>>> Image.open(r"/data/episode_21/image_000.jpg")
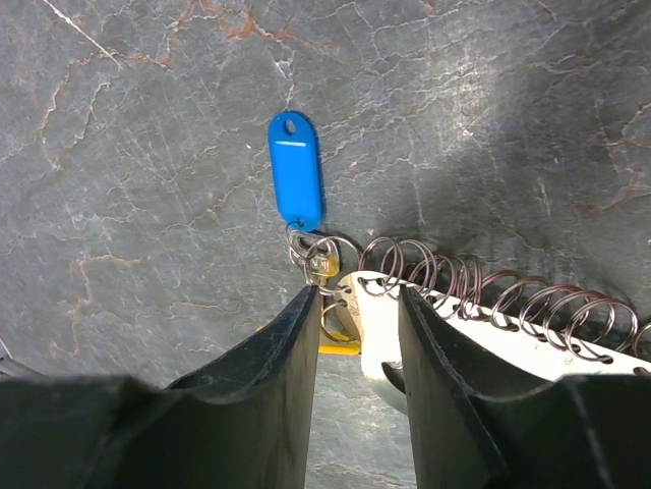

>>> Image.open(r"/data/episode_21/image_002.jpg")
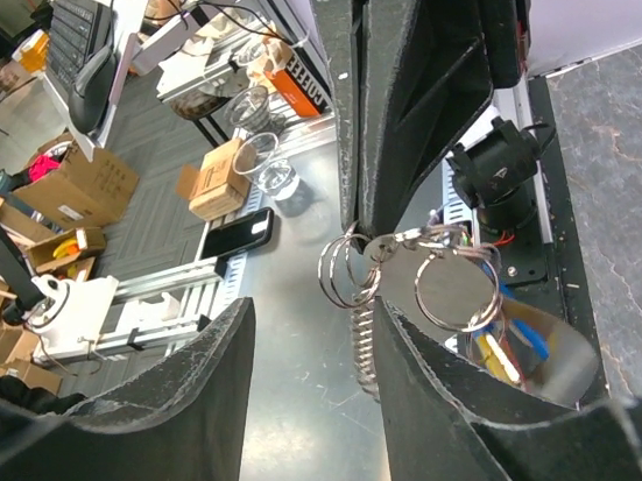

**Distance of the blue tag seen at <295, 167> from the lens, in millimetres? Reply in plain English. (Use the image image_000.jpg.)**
The depth at the blue tag seen at <295, 167> is 174 millimeters.

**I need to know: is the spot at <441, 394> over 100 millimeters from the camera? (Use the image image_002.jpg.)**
no

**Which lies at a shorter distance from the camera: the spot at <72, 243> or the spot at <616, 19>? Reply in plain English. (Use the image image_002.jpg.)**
Checking the spot at <72, 243> against the spot at <616, 19>, the one with less depth is the spot at <616, 19>.

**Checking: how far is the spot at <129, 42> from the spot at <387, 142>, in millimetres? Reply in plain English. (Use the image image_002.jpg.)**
The spot at <387, 142> lies at a distance from the spot at <129, 42> of about 482 millimeters.

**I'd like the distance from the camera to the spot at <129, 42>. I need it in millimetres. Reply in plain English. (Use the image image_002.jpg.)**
In camera coordinates, the spot at <129, 42> has a depth of 539 millimeters.

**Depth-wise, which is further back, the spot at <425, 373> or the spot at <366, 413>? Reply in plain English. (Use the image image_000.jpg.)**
As for the spot at <425, 373> and the spot at <366, 413>, the farther away is the spot at <366, 413>.

